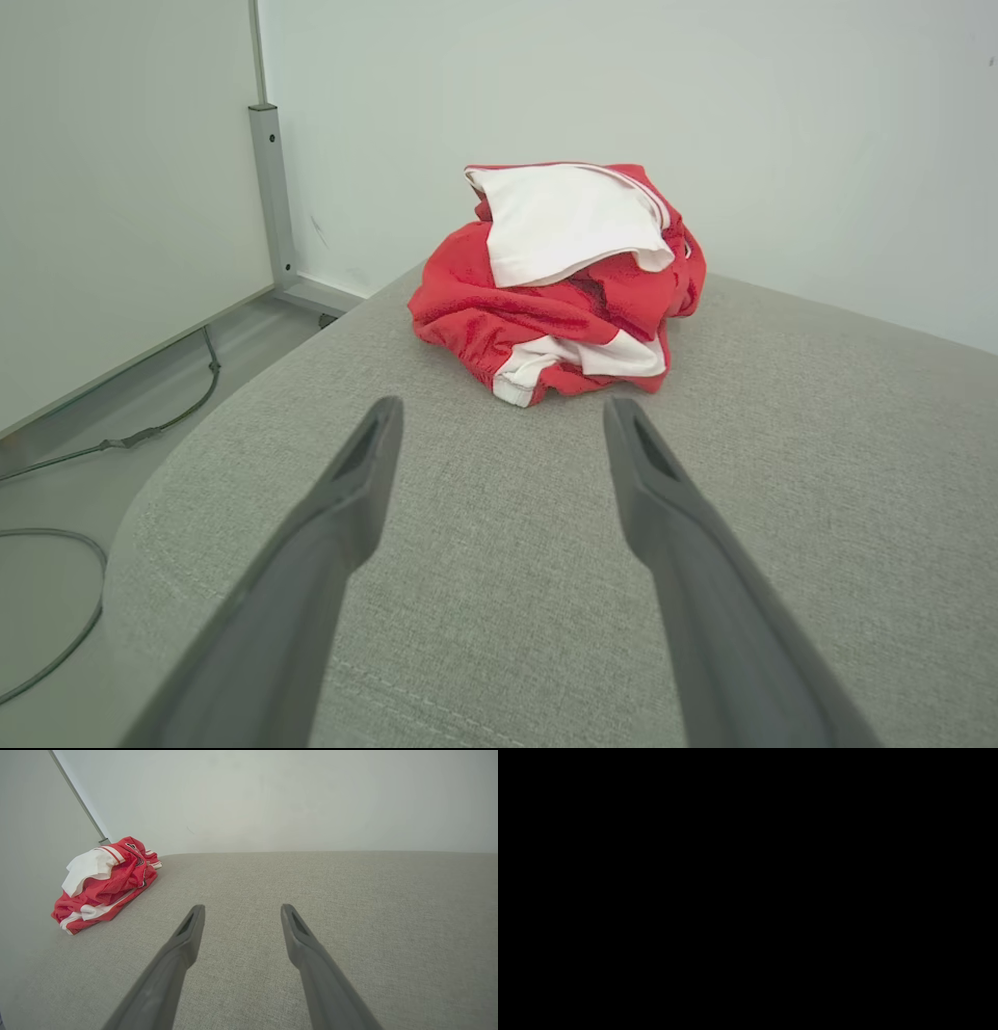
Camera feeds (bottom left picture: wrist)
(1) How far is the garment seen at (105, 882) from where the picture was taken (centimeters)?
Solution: 33.6 cm, roughly.
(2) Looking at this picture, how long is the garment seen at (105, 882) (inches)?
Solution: I make the garment seen at (105, 882) about 8.5 in.
